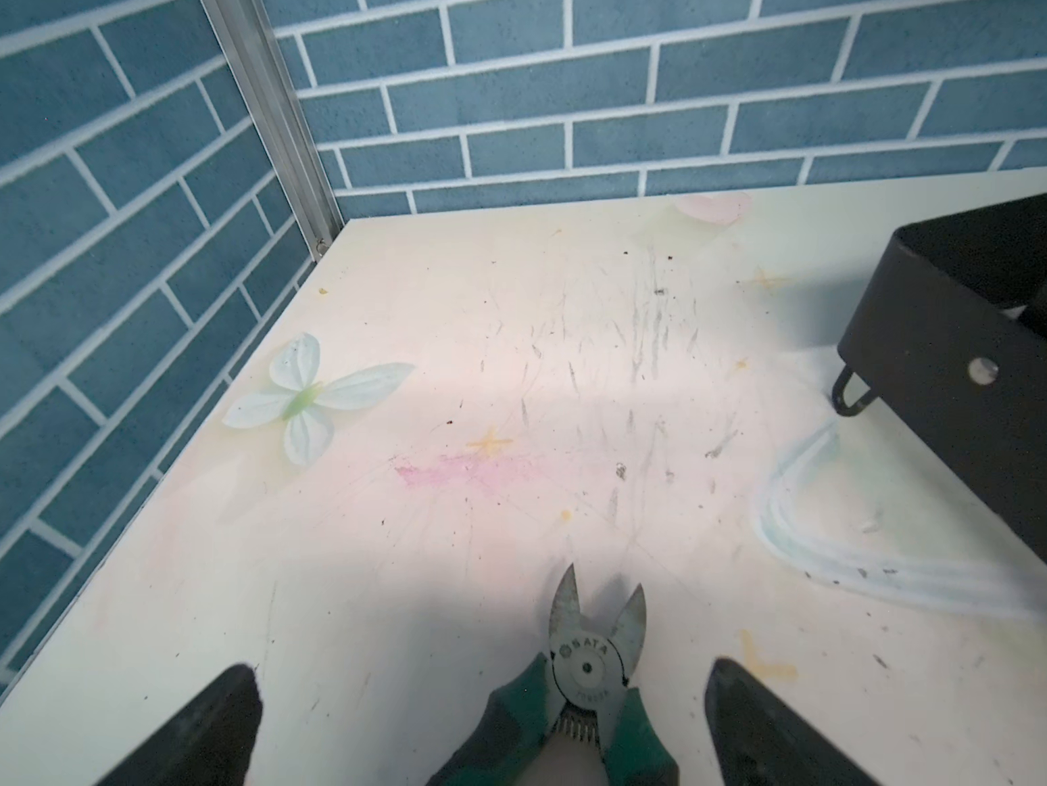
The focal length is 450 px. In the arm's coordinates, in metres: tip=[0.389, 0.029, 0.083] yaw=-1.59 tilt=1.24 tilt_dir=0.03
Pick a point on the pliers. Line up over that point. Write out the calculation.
Pliers: at (572, 694)
Going straight down, the gripper lands at: (500, 745)
Offset right in the image ≈ 0.024 m
Offset up in the image ≈ 0.012 m
Image right, in the arm's axes = (cos(yaw), sin(yaw)) = (cos(-1.59), sin(-1.59)) = (-0.019, -1.000)
Image up, in the arm's axes = (-sin(yaw), cos(yaw)) = (1.000, -0.019)
Move = offset right × image right + offset up × image up = 0.024 × (-0.019, -1.000) + 0.012 × (1.000, -0.019) = (0.012, -0.024) m
Goal = tip + move = (0.389, 0.029) + (0.012, -0.024) = (0.401, 0.005) m
Distance to move = √(0.012² + (-0.024)²) = 0.027 m
Lined up before the move (within 0.02 m)? 0.027 ≥ 0.02, so no
